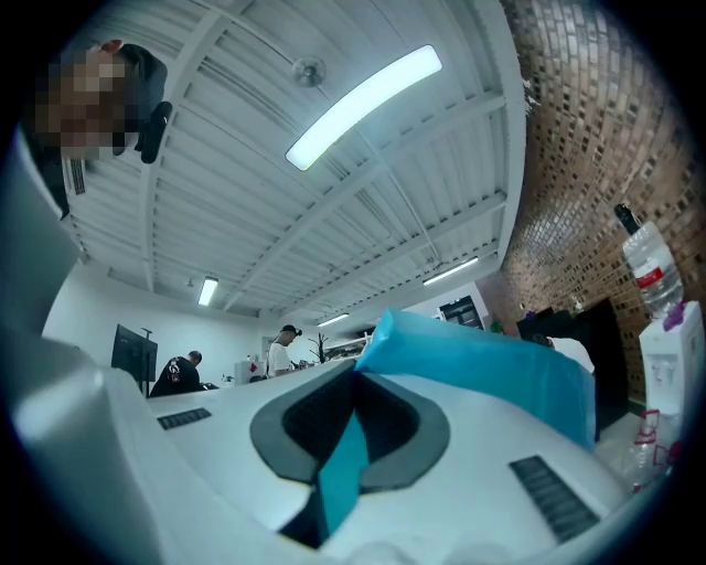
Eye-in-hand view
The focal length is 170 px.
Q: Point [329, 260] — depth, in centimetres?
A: 284.8 centimetres.
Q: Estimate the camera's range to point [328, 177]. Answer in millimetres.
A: 1536 millimetres.
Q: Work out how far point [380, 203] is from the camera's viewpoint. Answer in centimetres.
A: 192.8 centimetres.
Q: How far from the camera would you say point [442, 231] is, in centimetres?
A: 232.7 centimetres.
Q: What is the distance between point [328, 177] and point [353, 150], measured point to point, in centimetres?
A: 36.7 centimetres.
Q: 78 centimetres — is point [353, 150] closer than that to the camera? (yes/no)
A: No.
